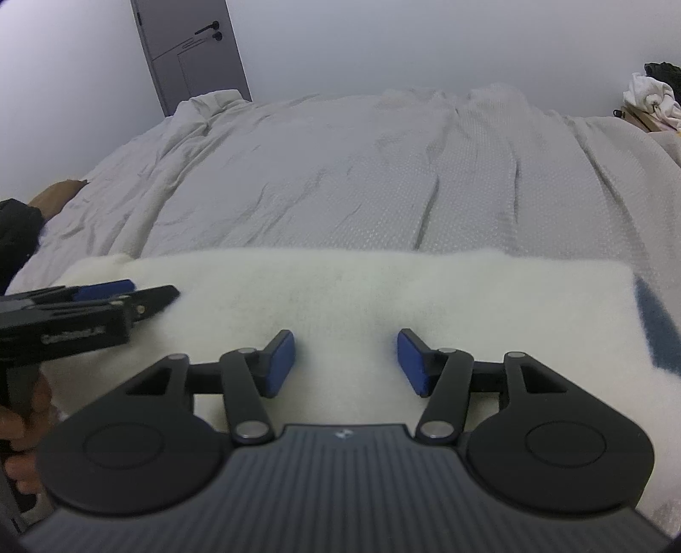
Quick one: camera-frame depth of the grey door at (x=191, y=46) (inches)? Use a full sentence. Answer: The estimated depth of the grey door at (x=191, y=46) from the camera is 50.3 inches.
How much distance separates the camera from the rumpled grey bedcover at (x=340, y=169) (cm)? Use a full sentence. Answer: Seen from the camera, the rumpled grey bedcover at (x=340, y=169) lies at a depth of 38.3 centimeters.
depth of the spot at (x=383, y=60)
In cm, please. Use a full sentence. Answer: The distance between the lens and the spot at (x=383, y=60) is 101.4 centimeters.
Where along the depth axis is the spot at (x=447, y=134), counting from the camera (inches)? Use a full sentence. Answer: The distance between the lens and the spot at (x=447, y=134) is 16.0 inches.
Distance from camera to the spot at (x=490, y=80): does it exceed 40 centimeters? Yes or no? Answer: yes
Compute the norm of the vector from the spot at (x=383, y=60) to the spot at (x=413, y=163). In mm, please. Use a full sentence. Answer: The vector from the spot at (x=383, y=60) to the spot at (x=413, y=163) has a length of 939 millimeters.
